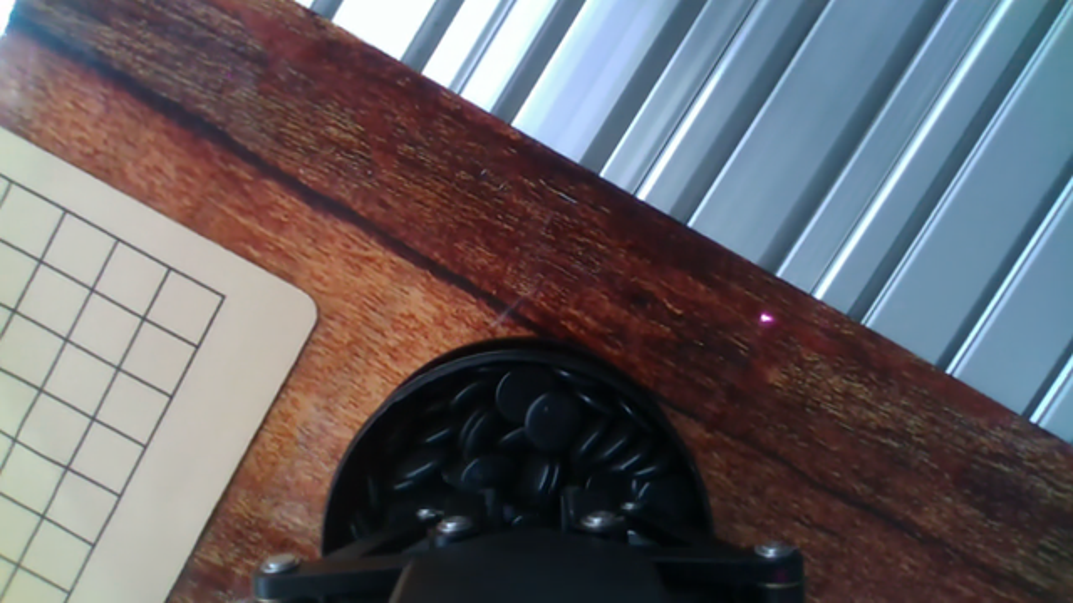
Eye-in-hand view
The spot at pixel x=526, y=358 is 5.2 cm above the table.
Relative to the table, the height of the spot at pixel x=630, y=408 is 4.7 cm.
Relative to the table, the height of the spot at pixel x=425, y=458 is 4.4 cm.
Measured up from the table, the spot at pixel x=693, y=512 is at 4.6 cm.
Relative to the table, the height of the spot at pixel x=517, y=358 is 5.2 cm.
